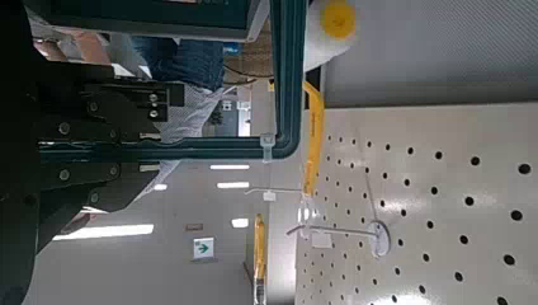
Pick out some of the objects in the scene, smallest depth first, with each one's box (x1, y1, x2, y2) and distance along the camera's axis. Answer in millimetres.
1. yellow handled tool: [303, 81, 325, 197]; 241 mm
2. metal pegboard hook: [287, 221, 391, 258]; 284 mm
3. green exit sign: [193, 238, 214, 261]; 3287 mm

